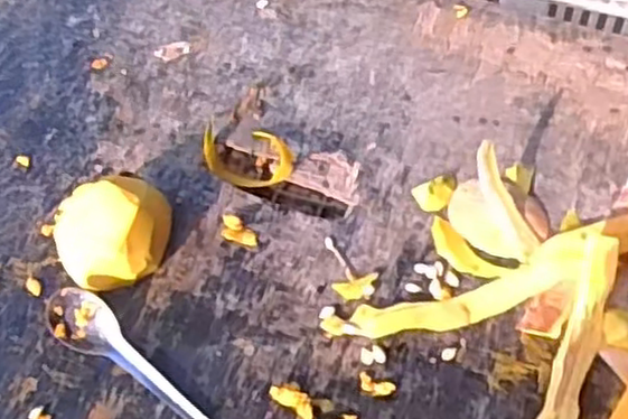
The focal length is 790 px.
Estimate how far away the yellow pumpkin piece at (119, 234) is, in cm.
60.7
